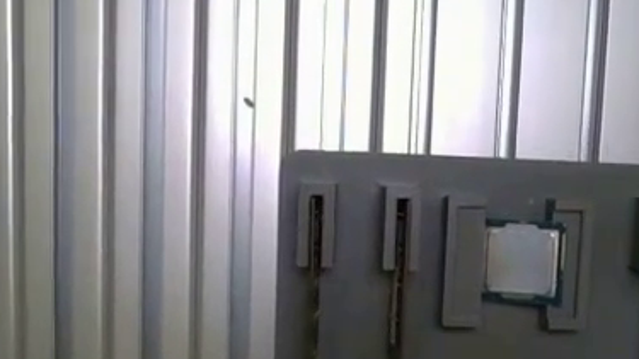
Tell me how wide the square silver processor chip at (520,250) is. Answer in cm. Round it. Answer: 3 cm
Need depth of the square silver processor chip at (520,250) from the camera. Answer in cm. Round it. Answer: 30 cm
